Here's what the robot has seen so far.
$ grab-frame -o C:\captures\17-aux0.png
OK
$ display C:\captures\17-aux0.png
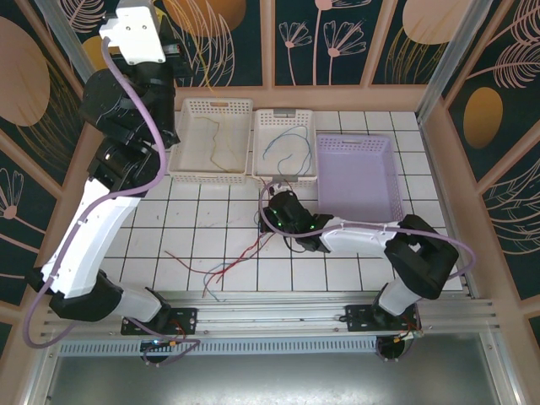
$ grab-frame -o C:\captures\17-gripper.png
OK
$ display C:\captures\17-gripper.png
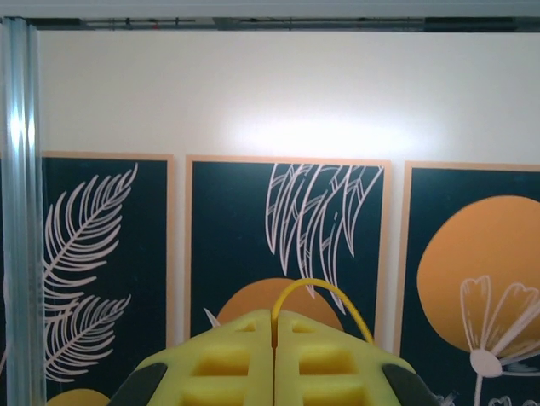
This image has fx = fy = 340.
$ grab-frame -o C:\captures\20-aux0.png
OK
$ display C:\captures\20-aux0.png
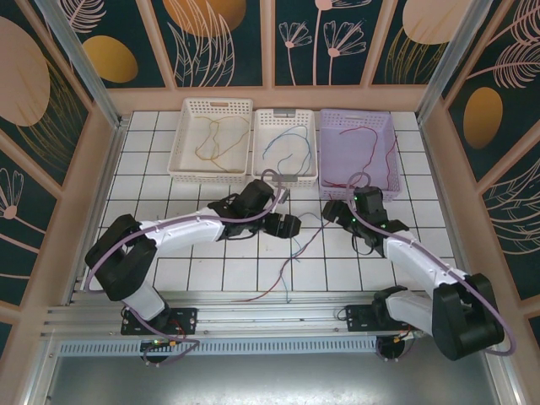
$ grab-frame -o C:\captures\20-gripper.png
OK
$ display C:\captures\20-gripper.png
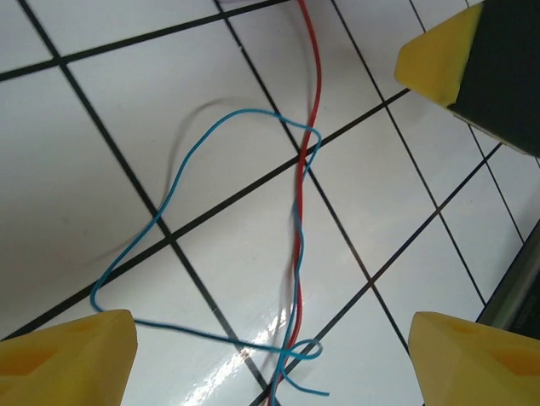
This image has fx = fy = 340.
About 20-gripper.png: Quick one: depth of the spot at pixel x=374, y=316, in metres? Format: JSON {"value_m": 0.231}
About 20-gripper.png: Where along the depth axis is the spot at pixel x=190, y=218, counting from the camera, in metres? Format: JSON {"value_m": 0.179}
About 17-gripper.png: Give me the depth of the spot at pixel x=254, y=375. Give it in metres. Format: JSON {"value_m": 0.061}
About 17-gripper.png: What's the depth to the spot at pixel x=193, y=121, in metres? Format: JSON {"value_m": 0.542}
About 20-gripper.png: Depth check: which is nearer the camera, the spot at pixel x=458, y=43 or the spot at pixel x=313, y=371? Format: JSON {"value": "spot at pixel x=458, y=43"}
